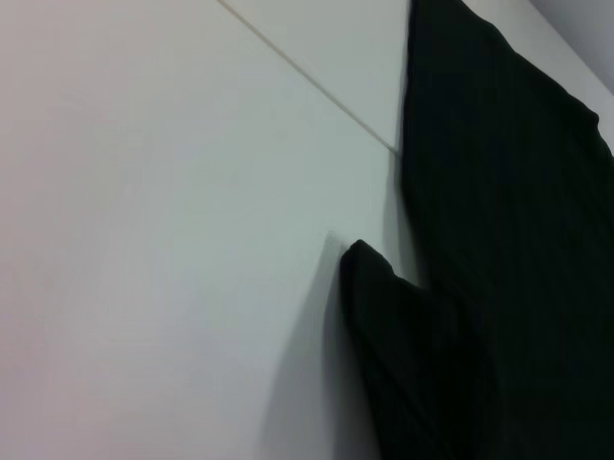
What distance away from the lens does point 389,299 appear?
26.7 centimetres

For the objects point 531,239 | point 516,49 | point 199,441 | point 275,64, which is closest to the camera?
point 199,441

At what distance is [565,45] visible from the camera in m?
0.837

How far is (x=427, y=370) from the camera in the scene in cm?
26.1

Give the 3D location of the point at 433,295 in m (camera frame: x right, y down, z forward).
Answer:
(0.058, 0.030, 0.282)

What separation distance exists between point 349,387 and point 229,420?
58mm

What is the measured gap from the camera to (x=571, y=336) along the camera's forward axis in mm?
380

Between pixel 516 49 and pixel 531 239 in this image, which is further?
pixel 516 49

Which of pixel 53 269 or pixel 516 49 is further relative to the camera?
pixel 516 49

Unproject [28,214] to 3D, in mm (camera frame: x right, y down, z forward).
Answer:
(-79, -4, 174)

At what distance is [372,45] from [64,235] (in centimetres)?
27.8

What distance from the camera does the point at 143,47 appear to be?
246mm

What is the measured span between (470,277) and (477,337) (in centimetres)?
6.6

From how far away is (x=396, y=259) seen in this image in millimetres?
295

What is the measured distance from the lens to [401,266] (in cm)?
29.5

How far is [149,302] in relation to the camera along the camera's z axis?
187mm

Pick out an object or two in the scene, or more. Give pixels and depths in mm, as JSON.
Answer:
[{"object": "sleeve", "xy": [405, 334], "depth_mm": 263}]

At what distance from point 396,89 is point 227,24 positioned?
0.136 m
